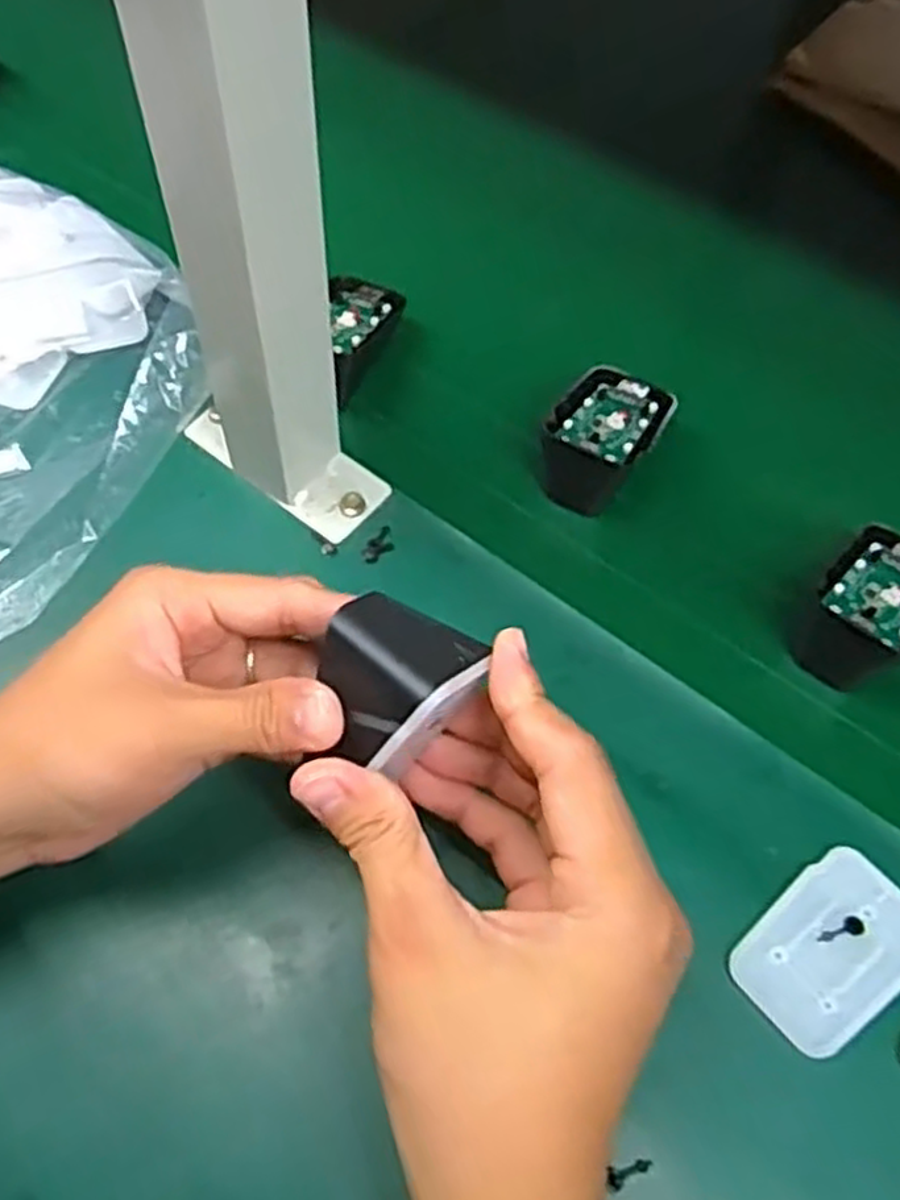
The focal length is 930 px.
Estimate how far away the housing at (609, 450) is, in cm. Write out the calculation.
Edge pixels: (641, 379), (550, 499)
Real size ≈ 6.9 cm
Size in the image = √((641 − 550)² + (499 − 379)²) = 151 px
Depth = focal length × real size / size in the image = 930 × 6.9 / 151 = 42.5 cm
